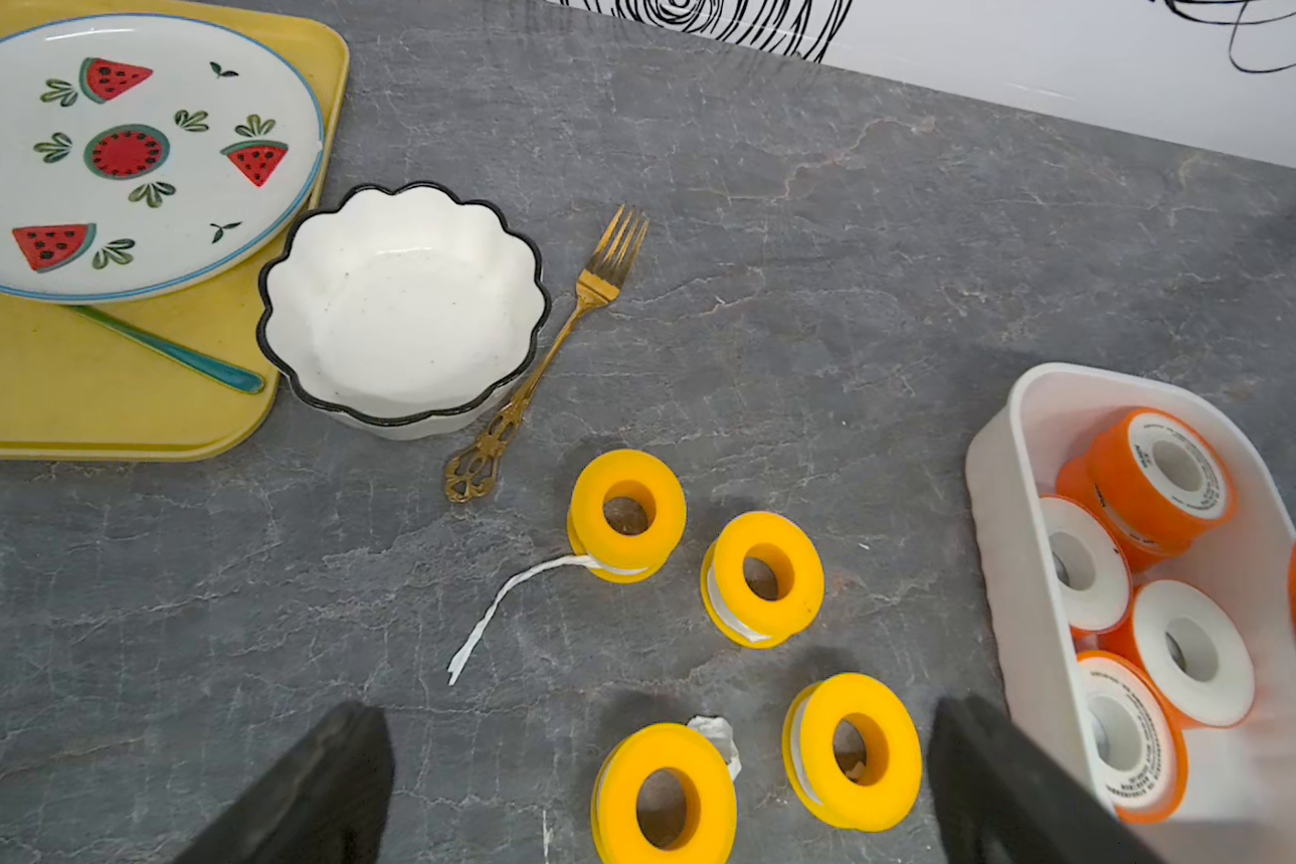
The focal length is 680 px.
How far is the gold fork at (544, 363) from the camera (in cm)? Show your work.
Real size ≈ 21.7 cm
Edge pixels: (453, 501), (643, 215)
Size in the image = √((643 − 453)² + (501 − 215)²) = 343 px
Distance from the camera = focal length × real size / size in the image = 680 × 21.7 / 343 = 43.0 cm
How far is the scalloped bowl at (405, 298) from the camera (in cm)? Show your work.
Real size ≈ 13.2 cm
Edge pixels: (309, 214), (491, 396)
Size in the image = √((491 − 309)² + (396 − 214)²) = 257 px
Distance from the camera = focal length × real size / size in the image = 680 × 13.2 / 257 = 34.9 cm
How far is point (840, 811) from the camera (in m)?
0.289
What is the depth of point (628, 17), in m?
0.597
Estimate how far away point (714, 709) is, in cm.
32.1
